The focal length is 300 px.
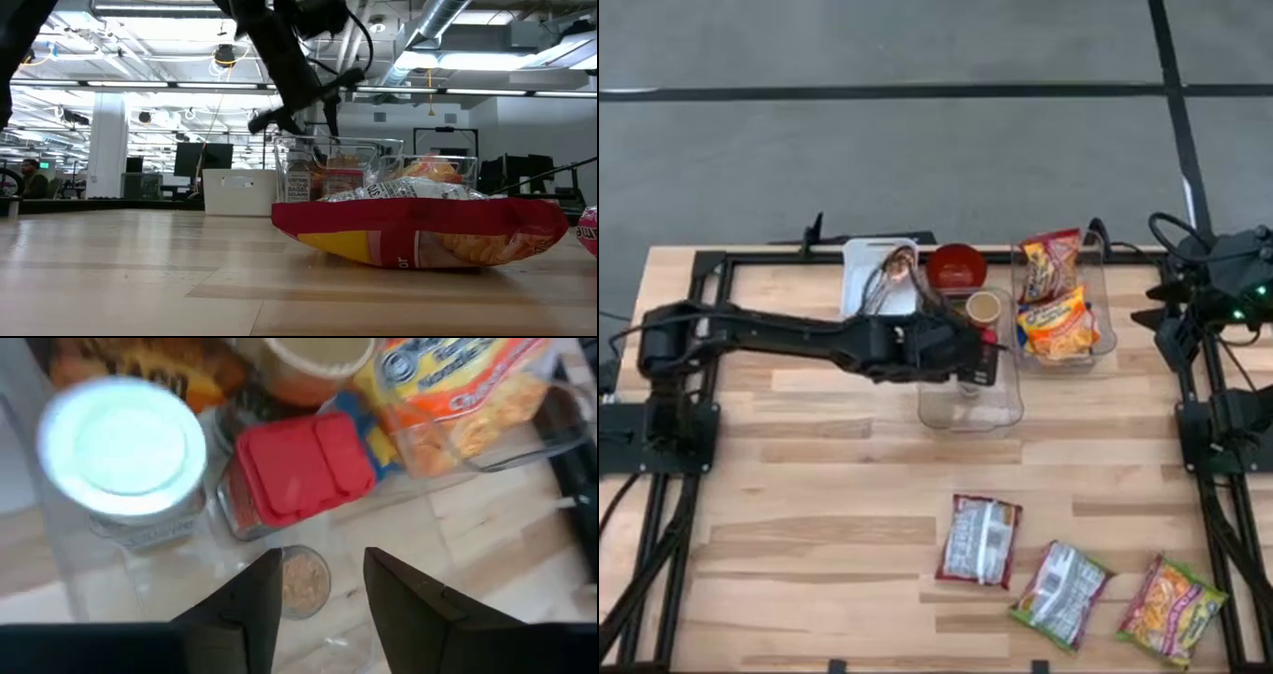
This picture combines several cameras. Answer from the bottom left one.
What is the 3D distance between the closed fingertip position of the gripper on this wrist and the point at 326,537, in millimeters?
127

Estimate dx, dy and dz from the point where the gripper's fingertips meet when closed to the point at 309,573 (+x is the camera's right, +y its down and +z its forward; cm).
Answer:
(-0.5, 1.6, 5.3)

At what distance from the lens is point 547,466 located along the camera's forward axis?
0.372 metres

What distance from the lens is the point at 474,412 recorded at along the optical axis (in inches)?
8.28

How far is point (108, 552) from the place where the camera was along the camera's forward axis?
18.0cm

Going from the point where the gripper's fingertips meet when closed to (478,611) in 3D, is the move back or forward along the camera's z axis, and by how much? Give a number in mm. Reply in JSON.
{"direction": "back", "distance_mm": 48}

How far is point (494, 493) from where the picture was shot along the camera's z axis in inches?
12.76

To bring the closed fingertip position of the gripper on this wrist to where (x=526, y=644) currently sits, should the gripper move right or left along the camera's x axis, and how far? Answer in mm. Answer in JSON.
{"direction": "right", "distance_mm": 21}

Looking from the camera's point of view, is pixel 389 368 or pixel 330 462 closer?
pixel 330 462

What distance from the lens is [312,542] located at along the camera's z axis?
231mm

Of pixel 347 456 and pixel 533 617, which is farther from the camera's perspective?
pixel 533 617

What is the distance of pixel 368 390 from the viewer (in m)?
0.211

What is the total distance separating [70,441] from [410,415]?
19.5 cm

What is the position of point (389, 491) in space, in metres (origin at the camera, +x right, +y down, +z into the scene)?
(0.079, -0.016, 0.269)

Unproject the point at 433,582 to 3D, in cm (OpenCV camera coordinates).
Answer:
(3.4, 1.9, 7.7)

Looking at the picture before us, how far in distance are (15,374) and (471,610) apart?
0.843 ft

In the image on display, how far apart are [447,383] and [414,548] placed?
0.449 feet

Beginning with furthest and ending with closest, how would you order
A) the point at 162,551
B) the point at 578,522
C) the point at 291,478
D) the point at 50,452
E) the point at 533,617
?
1. the point at 578,522
2. the point at 533,617
3. the point at 162,551
4. the point at 291,478
5. the point at 50,452

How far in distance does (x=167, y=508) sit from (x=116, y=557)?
4.49 inches

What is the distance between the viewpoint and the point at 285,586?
156mm

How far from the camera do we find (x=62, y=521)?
174 mm

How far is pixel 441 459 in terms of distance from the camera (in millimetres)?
223

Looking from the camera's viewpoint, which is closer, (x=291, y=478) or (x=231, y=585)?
(x=231, y=585)

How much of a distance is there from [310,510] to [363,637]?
0.141m

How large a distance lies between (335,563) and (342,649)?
6.3 centimetres

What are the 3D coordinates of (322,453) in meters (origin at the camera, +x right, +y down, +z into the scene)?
(0.011, -0.027, 0.149)

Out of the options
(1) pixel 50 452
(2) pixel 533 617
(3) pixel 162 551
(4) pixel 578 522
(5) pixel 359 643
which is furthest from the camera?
(4) pixel 578 522
